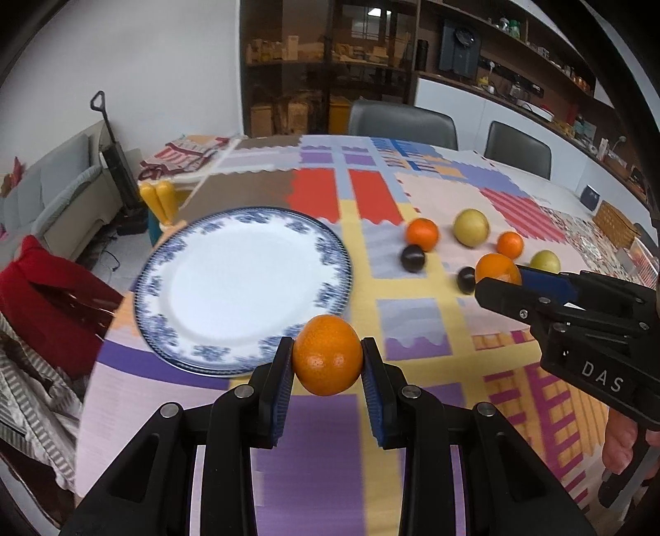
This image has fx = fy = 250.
What is the depth value of pixel (247, 379) in centimetres? Tell me briefly. 17.3 centimeters from the camera.
Which is closer to the camera if you compare pixel (536, 301) and pixel (391, 492)? Tell me briefly. Pixel (536, 301) sits closer.
Is pixel (246, 137) less than 67 centimeters away from where the picture was taken? (Y/N) N
Relative to the camera, is pixel (165, 162) nearer than pixel (401, 400)? (Y/N) N
Depth of pixel (436, 106) from the viewer in centimetres? Tell me briefly. 92.2 centimeters, roughly.
